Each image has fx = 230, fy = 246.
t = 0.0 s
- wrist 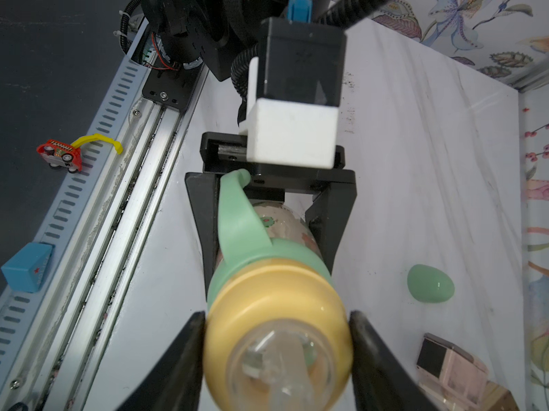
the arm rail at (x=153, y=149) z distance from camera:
0.360 m
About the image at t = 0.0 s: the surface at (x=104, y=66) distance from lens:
0.362 m
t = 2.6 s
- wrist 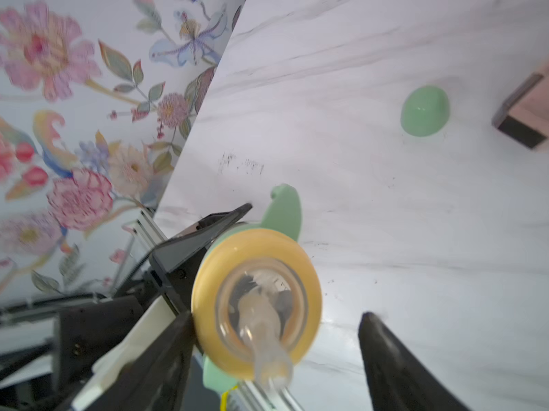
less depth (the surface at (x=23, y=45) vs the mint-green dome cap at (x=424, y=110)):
The mint-green dome cap at (x=424, y=110)
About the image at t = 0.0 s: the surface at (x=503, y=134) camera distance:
0.529 m
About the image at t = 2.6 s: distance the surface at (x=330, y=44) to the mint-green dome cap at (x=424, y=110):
0.232 m
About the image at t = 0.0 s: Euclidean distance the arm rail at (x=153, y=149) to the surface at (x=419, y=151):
0.500 m
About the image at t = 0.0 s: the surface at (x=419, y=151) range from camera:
0.468 m
